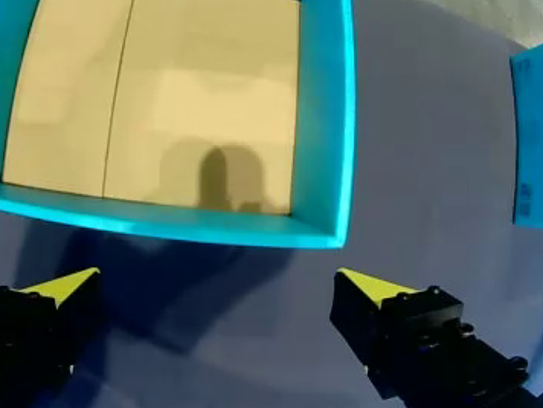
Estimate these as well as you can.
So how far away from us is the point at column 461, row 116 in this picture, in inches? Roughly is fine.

Around 16 in

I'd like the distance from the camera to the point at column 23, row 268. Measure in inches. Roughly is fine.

Around 12 in

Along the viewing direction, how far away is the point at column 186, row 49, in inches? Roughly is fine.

Around 13 in

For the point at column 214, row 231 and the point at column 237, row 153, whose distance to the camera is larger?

The point at column 237, row 153

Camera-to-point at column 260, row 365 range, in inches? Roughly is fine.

Around 15 in

